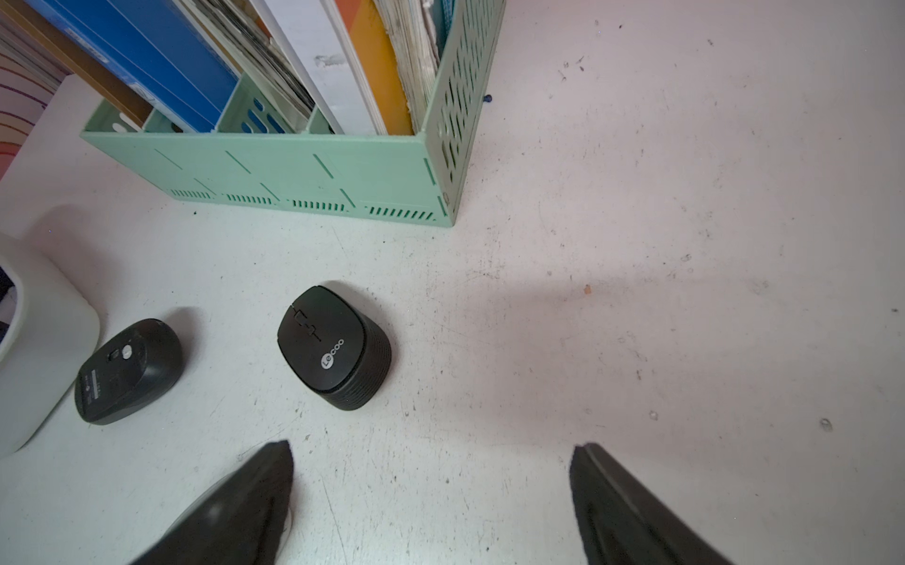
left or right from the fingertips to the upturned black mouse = Left
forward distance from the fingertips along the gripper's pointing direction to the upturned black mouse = 12.8cm
